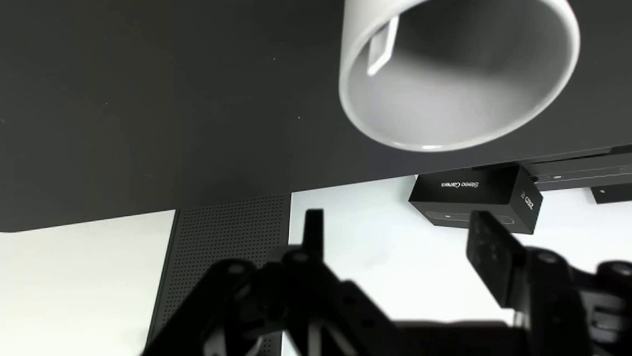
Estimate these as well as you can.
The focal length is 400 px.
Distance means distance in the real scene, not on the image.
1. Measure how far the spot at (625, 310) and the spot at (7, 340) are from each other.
Somewhere around 130.1 centimeters.
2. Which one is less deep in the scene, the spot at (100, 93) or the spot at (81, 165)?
The spot at (100, 93) is closer.
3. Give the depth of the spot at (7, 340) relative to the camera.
It's about 102.1 centimeters away.
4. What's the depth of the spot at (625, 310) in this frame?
It's 10.9 centimeters away.
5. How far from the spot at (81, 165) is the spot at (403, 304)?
The distance is about 62.9 centimeters.
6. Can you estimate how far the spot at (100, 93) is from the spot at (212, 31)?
About 12.8 centimeters apart.
